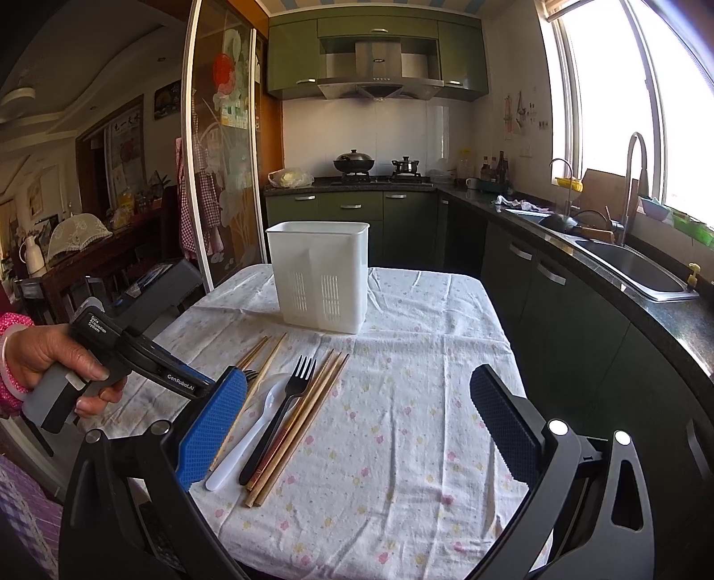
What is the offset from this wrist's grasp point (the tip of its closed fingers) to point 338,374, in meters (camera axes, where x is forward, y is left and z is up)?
(0.208, 0.021, -0.064)

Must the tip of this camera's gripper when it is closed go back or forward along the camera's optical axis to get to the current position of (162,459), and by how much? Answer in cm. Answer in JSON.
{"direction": "back", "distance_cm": 7.8}

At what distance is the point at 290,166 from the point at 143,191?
1984 mm

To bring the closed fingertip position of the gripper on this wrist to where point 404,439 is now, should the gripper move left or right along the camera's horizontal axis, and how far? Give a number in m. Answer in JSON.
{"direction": "right", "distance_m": 0.050}

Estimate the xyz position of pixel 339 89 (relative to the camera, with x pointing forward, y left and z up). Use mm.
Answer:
(1744, 116, 1629)

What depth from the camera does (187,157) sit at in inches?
37.81

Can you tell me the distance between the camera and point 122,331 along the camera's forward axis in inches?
5.87

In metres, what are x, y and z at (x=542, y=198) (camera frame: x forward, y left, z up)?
(1.322, -1.156, 0.592)

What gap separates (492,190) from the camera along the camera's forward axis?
5.561 ft

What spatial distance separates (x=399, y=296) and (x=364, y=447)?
0.33 m

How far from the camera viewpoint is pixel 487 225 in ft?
3.43

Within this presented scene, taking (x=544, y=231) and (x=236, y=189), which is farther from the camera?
(x=236, y=189)

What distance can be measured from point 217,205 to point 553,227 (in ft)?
5.25

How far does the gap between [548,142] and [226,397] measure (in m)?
1.85

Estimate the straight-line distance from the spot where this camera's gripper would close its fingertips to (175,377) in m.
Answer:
0.15

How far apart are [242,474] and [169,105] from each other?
342.5 cm

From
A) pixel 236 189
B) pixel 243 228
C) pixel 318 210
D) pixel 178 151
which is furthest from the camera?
pixel 318 210

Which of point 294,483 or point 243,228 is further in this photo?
point 243,228

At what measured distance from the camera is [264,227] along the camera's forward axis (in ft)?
6.52

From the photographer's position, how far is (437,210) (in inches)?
73.95

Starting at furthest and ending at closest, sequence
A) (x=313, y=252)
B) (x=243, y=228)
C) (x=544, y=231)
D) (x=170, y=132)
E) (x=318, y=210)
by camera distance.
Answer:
(x=170, y=132), (x=318, y=210), (x=243, y=228), (x=544, y=231), (x=313, y=252)

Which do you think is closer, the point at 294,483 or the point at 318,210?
the point at 294,483

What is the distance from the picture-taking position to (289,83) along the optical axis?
5.375 ft

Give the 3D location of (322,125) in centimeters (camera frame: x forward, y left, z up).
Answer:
(213.2, 28.3, 152.2)

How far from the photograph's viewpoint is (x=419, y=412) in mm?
280

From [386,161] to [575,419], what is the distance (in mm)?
2375

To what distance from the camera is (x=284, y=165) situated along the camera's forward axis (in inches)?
90.75
